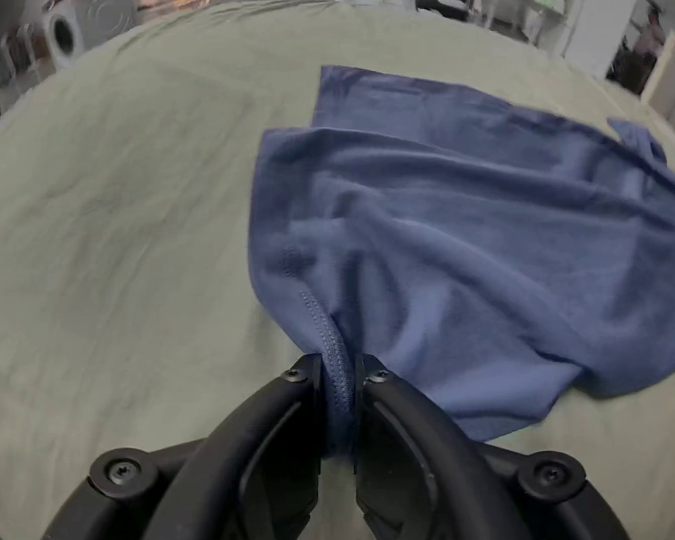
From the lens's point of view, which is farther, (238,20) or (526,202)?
(238,20)

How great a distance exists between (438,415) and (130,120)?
318 millimetres

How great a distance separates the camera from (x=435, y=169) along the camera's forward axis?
6.30 inches

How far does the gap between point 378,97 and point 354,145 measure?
3.45 inches

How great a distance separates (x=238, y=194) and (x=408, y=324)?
116 mm

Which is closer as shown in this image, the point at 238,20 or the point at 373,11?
the point at 238,20

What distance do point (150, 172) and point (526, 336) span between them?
247mm

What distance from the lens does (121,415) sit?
94 millimetres

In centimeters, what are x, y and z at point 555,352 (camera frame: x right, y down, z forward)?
(10.5, 4.4, 11.1)

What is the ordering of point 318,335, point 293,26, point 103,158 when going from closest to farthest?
point 318,335, point 103,158, point 293,26

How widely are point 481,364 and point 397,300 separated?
48 mm

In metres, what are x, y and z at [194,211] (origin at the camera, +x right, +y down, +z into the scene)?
(-0.082, -0.032, 0.149)

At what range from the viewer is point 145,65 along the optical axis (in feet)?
0.929

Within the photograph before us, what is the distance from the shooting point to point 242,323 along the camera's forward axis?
0.119 m

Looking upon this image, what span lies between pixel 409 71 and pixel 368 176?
8.52 inches

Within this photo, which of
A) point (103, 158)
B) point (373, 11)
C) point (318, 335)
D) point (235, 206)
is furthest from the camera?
point (373, 11)

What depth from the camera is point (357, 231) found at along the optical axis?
0.456 feet

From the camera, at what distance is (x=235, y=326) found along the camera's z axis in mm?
118

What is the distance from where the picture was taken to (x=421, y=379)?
110mm

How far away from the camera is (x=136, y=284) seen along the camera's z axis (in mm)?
125

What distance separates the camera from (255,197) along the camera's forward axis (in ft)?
0.481

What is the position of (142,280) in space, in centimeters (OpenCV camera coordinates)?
(-10.0, 0.8, 12.6)
